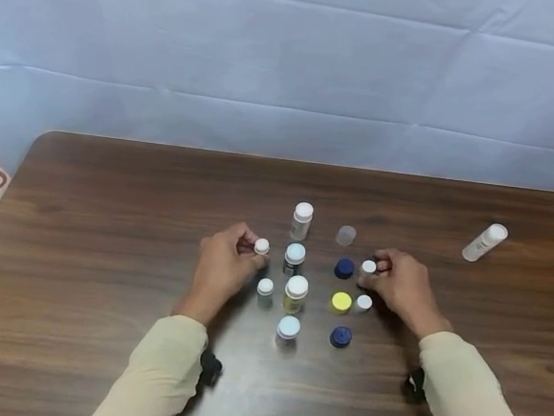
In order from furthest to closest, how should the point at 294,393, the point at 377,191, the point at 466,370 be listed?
1. the point at 377,191
2. the point at 294,393
3. the point at 466,370

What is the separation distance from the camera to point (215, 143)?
74.4 cm

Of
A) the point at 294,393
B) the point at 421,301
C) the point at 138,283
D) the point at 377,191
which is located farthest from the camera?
the point at 377,191

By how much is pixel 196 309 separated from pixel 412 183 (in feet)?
1.38

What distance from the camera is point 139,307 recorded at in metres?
0.65

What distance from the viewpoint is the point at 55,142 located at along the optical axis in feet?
2.60

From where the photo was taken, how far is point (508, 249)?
69.0 centimetres

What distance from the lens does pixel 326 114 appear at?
0.64 metres

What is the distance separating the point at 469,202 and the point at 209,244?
0.43 metres

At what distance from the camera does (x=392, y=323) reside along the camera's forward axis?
2.092 ft

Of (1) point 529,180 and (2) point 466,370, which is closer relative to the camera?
(2) point 466,370

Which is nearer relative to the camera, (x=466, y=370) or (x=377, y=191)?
(x=466, y=370)

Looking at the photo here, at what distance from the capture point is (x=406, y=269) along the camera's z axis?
0.58 m

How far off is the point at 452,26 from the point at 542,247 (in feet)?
1.42

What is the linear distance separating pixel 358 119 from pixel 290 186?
0.18 meters

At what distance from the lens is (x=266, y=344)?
626 mm

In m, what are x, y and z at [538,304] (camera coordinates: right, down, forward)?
(0.376, 0.153, 0.648)

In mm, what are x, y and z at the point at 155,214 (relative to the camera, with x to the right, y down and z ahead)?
(-185, 10, 723)

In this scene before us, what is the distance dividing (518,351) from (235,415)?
1.244ft

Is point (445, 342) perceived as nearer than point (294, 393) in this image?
Yes

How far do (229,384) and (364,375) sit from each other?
6.71 inches

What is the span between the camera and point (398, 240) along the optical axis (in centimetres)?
69.5

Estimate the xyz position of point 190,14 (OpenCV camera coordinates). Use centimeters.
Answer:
(-9.5, -23.5, 49.0)
